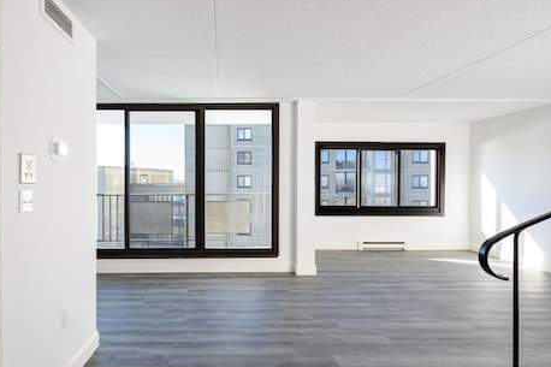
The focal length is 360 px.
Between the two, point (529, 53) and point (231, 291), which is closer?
point (529, 53)

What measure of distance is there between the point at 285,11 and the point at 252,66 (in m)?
1.19

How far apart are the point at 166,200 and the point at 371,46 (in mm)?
3400

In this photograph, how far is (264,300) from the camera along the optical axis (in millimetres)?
3912

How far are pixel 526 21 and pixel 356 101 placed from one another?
8.79 feet

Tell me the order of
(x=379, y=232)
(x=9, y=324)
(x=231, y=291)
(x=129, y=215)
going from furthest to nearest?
(x=379, y=232), (x=129, y=215), (x=231, y=291), (x=9, y=324)

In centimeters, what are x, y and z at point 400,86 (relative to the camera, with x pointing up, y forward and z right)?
(116, 447, 145)

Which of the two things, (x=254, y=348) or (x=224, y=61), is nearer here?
(x=254, y=348)

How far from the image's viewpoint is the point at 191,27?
2572 mm

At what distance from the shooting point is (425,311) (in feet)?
12.5

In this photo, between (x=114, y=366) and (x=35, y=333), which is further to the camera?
(x=114, y=366)

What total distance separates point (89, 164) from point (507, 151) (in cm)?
662

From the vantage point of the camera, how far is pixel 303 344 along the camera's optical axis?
2859 millimetres

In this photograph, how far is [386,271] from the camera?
5528 millimetres

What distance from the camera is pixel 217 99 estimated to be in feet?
16.3

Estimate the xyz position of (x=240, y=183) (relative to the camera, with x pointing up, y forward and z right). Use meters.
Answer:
(0.00, 5.33, -0.55)

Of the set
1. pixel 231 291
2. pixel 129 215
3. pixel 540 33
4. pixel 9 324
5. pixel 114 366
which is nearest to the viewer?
pixel 9 324

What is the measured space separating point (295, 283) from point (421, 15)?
10.8 feet

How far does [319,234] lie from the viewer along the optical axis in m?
7.26

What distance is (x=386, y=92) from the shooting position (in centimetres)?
479

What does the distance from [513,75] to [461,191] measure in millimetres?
3867

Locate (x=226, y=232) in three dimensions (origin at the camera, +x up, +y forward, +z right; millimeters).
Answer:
(-737, 5253, -744)

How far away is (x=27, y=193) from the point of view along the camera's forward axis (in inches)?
65.0
